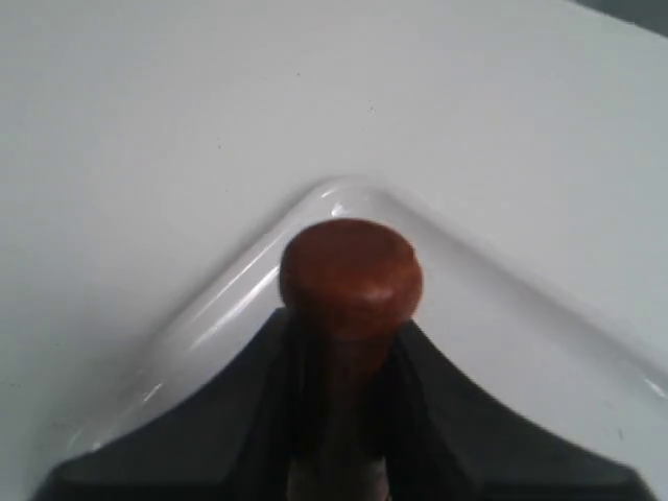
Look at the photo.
From where the picture was taken, pixel x=367, y=66 is about 30.8 cm away.
Along the camera's viewing axis, pixel x=314, y=61 is 31.2 cm out.
The Euclidean distance from pixel x=367, y=66 to pixel x=245, y=193 measures 11.2 cm.
Pixel x=223, y=381 and pixel x=245, y=193 differ in depth, and the closer of them is pixel x=223, y=381.
Looking at pixel x=264, y=262 and pixel x=76, y=162, what sits nearer the lens is pixel x=264, y=262.
From pixel x=264, y=262 to pixel x=76, y=162 it is 12.2 cm.
From the lens, pixel x=52, y=19 is about 33.8 cm away.
